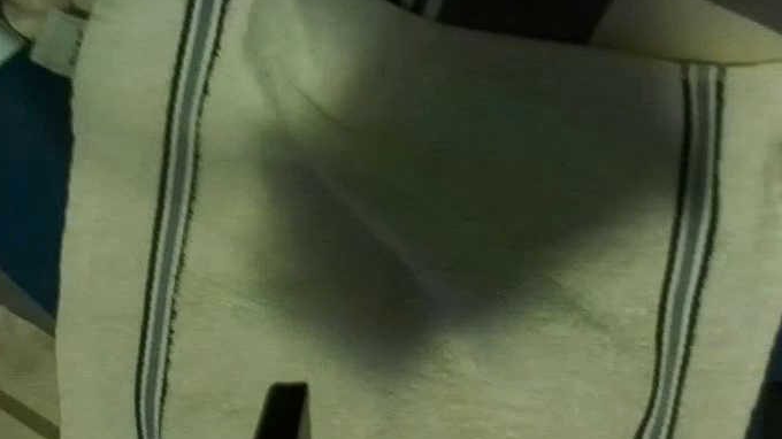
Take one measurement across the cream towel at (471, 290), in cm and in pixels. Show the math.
Actual size ≈ 29.8 cm
Endpoints: (69, 184), (766, 369)
Size in the image = √((766 - 69)² + (369 - 184)²) = 721 px
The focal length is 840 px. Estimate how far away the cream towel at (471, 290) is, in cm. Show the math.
Distance from the camera = focal length × actual size / size in the image = 840 × 29.8 / 721 = 34.7 cm
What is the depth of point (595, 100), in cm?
32.4
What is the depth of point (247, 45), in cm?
33.3
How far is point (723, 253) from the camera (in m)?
0.325
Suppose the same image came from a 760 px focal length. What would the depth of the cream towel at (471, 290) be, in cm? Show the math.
Distance from the camera = focal length × actual size / size in the image = 760 × 29.8 / 721 = 31.4 cm
